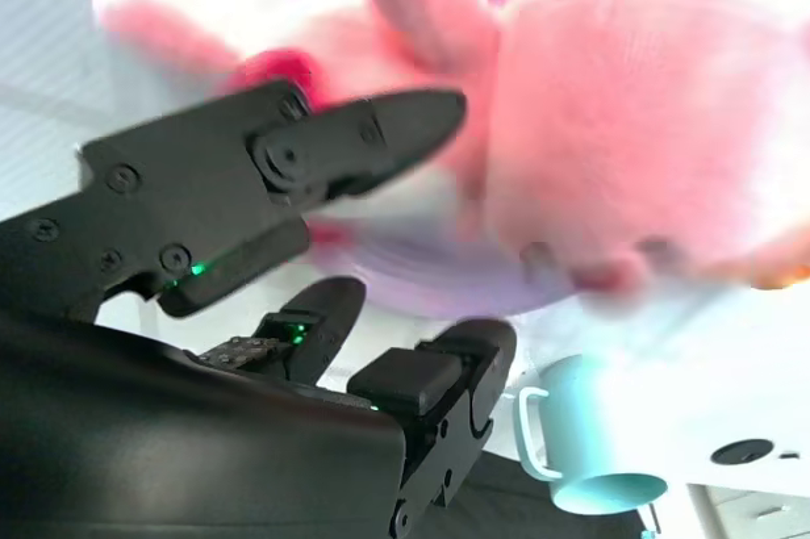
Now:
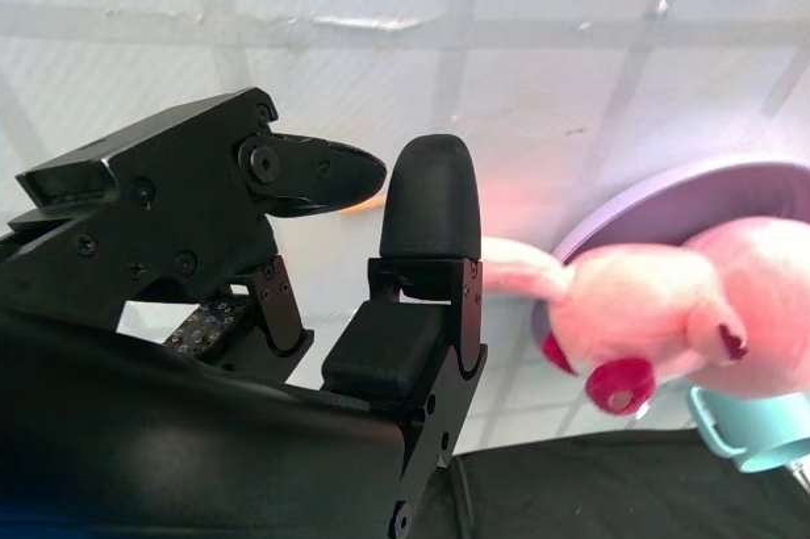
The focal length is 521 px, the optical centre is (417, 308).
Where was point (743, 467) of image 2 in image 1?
[557, 500]
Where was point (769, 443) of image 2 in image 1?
[587, 471]
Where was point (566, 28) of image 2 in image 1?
out of view
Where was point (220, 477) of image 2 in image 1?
on the gripper
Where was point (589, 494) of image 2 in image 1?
[432, 532]
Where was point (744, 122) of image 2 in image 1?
out of view
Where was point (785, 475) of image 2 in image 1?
out of view
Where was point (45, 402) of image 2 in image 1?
on the gripper
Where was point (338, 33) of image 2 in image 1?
out of view
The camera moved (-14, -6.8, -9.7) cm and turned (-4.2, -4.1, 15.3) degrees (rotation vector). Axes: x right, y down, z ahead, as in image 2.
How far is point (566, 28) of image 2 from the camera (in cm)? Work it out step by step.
In image 1: out of view, so can't triangulate
Depth by eye: about 22.2 cm
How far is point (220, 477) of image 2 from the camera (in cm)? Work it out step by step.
In image 1: it moves with the camera, so can't triangulate
Depth by eye: about 6.2 cm
